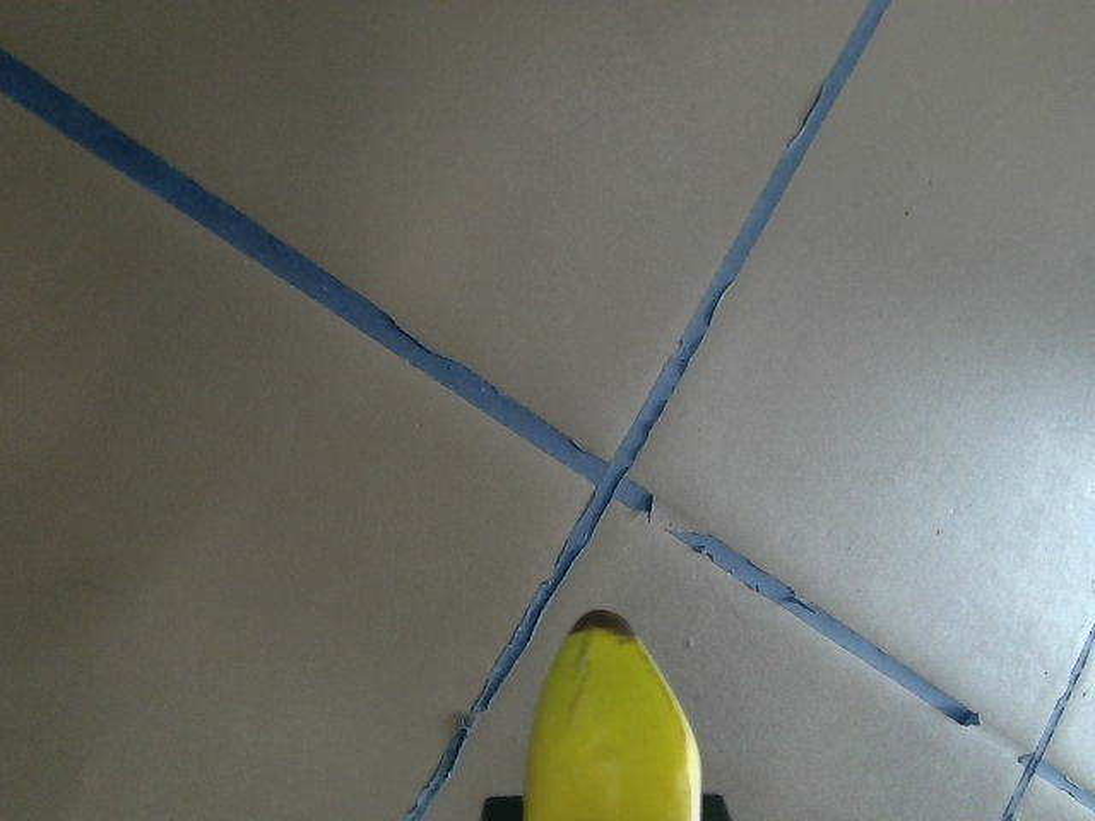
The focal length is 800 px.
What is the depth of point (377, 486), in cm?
27.7
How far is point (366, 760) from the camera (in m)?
0.290
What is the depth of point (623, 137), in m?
0.303
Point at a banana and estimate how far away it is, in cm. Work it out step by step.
Location: (613, 753)
Edges: (536, 715), (683, 715)
Size in pixels = 683 - 536 = 147 px
Actual size ~ 2.7 cm
Depth = focal length * actual size / size in pixels = 800 * 2.7 / 147 = 14.7 cm
